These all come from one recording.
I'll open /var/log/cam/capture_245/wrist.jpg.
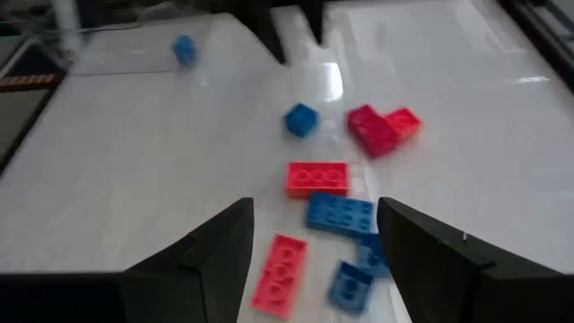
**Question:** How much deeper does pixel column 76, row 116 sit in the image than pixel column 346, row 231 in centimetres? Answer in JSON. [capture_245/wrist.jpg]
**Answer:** {"estimate_cm": 16.2}

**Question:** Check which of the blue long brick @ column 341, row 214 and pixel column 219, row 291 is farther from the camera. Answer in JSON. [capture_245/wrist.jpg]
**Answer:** {"estimate": "blue long brick @ column 341, row 214"}

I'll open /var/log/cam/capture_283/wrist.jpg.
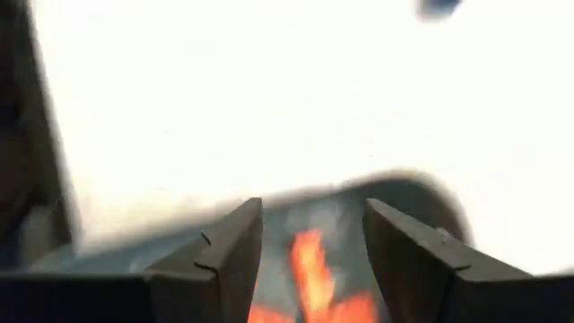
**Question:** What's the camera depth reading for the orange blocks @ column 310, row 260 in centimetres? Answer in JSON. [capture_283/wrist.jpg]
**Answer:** {"estimate_cm": 27.4}

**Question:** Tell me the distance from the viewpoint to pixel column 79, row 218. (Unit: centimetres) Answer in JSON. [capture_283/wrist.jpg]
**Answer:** {"estimate_cm": 25.8}

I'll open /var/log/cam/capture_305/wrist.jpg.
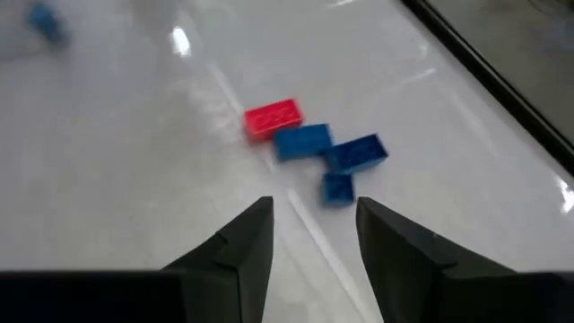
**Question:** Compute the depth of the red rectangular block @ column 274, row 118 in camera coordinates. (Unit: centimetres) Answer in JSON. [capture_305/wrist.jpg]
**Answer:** {"estimate_cm": 33.5}

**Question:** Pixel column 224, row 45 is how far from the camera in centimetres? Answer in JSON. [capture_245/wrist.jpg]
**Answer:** {"estimate_cm": 49.9}

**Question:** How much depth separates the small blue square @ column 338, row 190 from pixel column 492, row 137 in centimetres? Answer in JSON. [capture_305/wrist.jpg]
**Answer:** {"estimate_cm": 8.7}

